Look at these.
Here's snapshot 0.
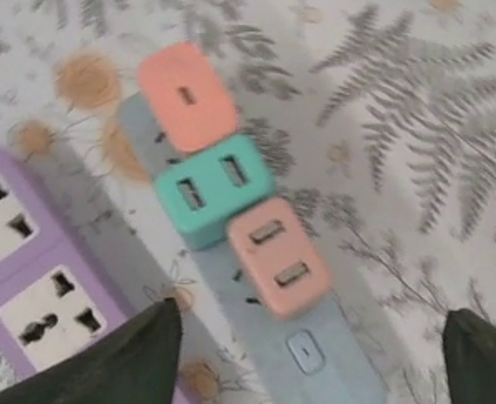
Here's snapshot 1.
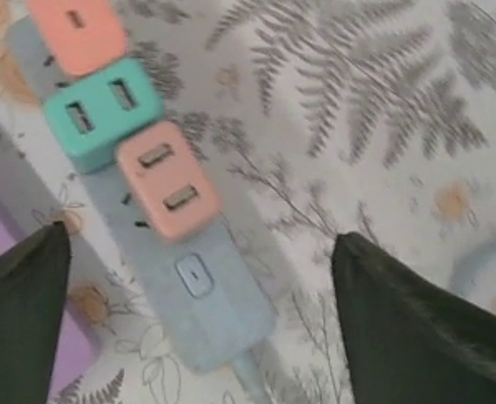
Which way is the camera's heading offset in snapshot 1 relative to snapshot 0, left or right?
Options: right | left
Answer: right
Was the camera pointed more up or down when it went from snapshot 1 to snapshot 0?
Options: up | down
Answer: up
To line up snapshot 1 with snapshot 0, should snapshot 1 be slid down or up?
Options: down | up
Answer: down
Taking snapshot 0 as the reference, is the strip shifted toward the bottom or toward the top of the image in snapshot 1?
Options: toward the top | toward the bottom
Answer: toward the top
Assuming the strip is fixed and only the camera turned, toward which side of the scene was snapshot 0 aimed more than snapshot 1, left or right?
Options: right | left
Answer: left
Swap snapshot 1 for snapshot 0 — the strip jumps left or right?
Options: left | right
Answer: right
